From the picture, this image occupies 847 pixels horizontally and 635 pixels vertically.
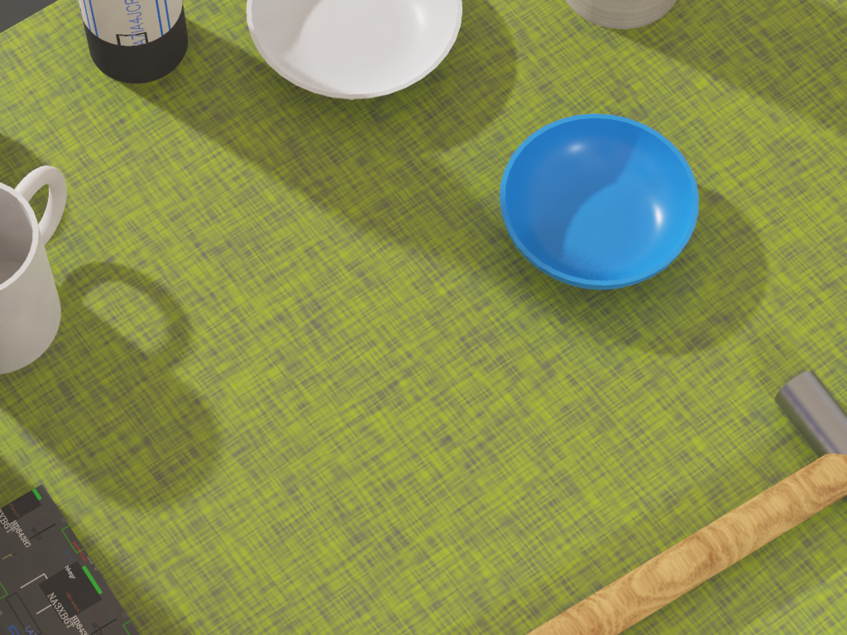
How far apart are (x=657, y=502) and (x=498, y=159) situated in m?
0.234

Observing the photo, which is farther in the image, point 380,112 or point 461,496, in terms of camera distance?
point 380,112

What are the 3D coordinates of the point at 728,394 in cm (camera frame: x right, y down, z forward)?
(17.0, 4.3, 128.9)

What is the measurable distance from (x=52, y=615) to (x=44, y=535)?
0.046 metres

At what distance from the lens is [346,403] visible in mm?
1286

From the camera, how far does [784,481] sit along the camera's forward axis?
124.2cm

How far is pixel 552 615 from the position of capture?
122.8 centimetres

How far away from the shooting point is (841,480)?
1.240 meters

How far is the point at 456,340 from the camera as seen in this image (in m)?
1.304

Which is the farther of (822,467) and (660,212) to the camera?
(660,212)

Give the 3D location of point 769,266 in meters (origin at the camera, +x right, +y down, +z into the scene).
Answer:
(0.199, -0.029, 1.327)

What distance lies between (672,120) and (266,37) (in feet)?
0.810

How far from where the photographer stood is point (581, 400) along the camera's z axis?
1287 millimetres

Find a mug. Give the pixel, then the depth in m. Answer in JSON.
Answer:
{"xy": [35, 279], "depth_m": 1.240}

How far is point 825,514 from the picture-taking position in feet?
4.121

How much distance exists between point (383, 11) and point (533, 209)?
0.544 ft

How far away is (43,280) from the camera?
1.254m
